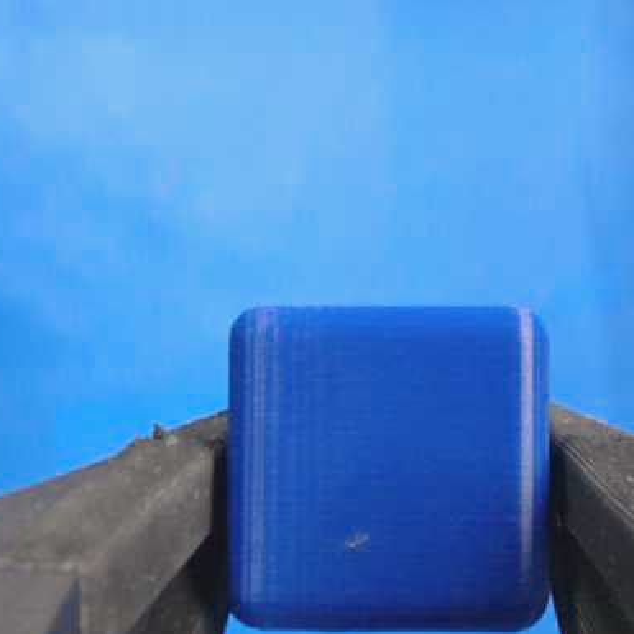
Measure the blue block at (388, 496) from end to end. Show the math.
True size ≈ 4.3 cm
Edges: (388, 307), (388, 629)
Size in pixels = 629 - 307 = 322 px
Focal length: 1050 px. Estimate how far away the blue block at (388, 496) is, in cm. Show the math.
Distance from the camera = focal length × true size / size in pixels = 1050 × 4.3 / 322 = 14.0 cm
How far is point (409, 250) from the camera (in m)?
0.437
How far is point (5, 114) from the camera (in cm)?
46.7
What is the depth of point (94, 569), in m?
0.100
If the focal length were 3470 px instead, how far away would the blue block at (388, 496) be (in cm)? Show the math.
Distance from the camera = focal length × true size / size in pixels = 3470 × 4.3 / 322 = 46.3 cm
